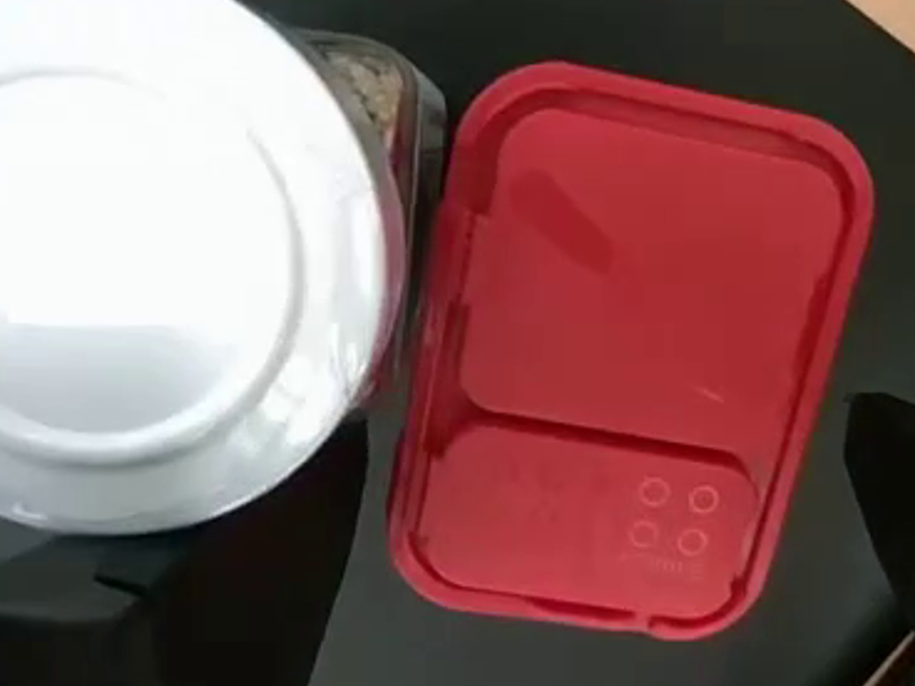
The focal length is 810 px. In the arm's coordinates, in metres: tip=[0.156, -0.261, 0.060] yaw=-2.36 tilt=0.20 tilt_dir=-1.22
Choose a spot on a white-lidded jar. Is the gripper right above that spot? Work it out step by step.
White-lidded jar: at (90, 239)
Going straight down, the gripper lands at: (605, 441)
Gap right in the picture ≈ -0.047 m
Gap up in the picture ≈ 0.032 m
Picture right, in the arm's axes = (cos(yaw), sin(yaw)) = (cos(-2.36), sin(-2.36)) = (-0.710, -0.704)
Picture up, in the arm's axes = (-sin(yaw), cos(yaw)) = (0.704, -0.710)
Move = gap right · picture right + gap up · picture up = -0.047 · (-0.710, -0.704) + 0.032 · (0.704, -0.710) = (0.056, 0.010) m
New position = tip + move = (0.156, -0.261) + (0.056, 0.010) = (0.212, -0.251) m
Length of the move = √(0.056² + 0.010²) = 0.057 m
Lined up (within 0.02 m)? 0.057 ≥ 0.02, so no
